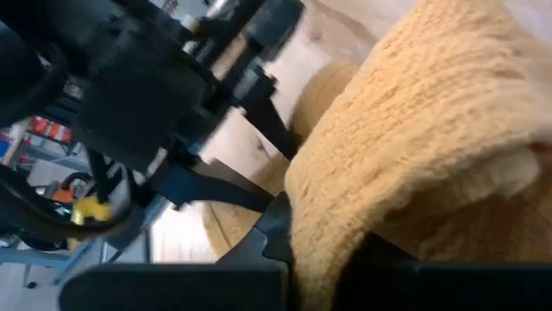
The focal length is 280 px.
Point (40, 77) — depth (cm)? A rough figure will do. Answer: I'd say 14 centimeters.
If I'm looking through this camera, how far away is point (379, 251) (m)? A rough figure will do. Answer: Roughly 0.06 meters.
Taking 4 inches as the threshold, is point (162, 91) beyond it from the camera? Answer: yes
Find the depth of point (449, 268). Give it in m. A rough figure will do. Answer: That's 0.03 meters.
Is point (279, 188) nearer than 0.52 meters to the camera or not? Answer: yes
